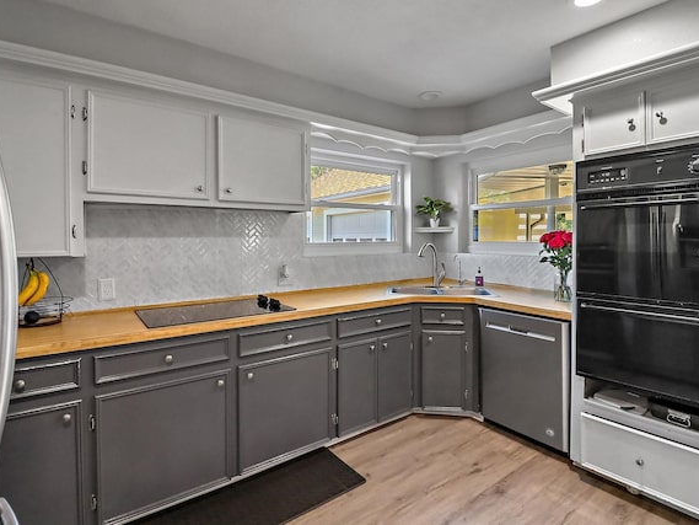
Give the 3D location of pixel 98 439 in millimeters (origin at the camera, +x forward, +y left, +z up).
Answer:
(1773, 1087, -767)

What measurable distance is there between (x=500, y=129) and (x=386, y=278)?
1547mm

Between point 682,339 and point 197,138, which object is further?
point 197,138

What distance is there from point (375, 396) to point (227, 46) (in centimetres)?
246

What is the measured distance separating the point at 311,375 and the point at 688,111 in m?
2.33

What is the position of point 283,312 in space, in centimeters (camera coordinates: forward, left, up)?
(232, 38, -29)

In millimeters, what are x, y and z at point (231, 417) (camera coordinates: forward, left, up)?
(2146, 618, -811)

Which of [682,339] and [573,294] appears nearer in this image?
[682,339]

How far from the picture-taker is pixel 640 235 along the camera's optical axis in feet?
6.74

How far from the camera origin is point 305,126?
2850 millimetres

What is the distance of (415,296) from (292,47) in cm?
184

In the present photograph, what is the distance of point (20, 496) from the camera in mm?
1614

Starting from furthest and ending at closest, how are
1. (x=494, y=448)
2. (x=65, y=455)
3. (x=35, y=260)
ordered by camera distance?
1. (x=494, y=448)
2. (x=35, y=260)
3. (x=65, y=455)

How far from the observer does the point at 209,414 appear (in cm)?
208

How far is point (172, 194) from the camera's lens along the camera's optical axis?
2277 mm

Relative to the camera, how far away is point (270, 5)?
6.95ft

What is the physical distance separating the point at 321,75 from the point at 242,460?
102 inches

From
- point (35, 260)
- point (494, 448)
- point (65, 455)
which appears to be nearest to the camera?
point (65, 455)

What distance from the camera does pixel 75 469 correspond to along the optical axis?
1730 mm

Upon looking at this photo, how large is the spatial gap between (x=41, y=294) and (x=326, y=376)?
61.3 inches

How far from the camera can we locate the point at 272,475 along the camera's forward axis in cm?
232

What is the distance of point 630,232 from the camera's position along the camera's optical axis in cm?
209

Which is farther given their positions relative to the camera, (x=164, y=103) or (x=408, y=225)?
(x=408, y=225)
